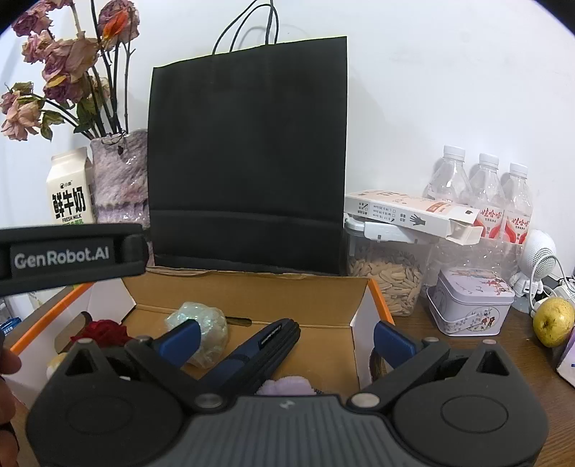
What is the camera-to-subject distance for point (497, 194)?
0.982 feet

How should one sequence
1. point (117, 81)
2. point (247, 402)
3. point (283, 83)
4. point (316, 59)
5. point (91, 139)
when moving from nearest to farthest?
point (247, 402) < point (316, 59) < point (283, 83) < point (91, 139) < point (117, 81)

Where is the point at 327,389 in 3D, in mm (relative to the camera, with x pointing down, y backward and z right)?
(119, -223, 36)

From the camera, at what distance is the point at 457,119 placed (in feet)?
0.950

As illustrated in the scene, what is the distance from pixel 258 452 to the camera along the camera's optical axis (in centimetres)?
4.0

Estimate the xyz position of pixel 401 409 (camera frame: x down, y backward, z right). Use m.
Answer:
(0.034, -0.050, 0.026)

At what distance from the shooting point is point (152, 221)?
0.324 metres

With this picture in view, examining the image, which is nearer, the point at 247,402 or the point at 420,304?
the point at 247,402

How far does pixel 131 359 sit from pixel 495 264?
1.427 feet

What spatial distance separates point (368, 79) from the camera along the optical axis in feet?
0.978

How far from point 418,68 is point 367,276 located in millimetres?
306

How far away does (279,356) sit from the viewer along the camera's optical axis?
199 mm

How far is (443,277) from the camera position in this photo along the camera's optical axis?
298 millimetres

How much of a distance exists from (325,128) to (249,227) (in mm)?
137

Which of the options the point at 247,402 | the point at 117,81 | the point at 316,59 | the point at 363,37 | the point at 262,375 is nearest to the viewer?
the point at 247,402

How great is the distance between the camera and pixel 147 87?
1.136ft

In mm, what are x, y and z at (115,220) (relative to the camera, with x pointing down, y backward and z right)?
(-55, -318, -244)

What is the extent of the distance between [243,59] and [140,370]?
299 mm

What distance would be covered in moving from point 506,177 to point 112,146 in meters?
0.575

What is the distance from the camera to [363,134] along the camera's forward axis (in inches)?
13.14

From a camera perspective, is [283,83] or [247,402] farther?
[283,83]

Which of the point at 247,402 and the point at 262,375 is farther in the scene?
the point at 262,375

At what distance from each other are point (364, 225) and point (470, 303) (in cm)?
15.9
